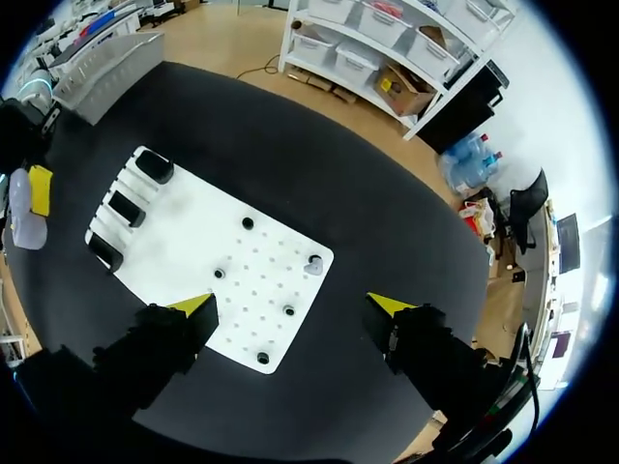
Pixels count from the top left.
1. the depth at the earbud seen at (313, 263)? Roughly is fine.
19 cm
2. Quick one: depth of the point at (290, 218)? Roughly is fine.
23 cm
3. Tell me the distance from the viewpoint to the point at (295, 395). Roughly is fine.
18 cm
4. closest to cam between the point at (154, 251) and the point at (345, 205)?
the point at (154, 251)
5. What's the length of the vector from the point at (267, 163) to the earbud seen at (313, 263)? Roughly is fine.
13 cm
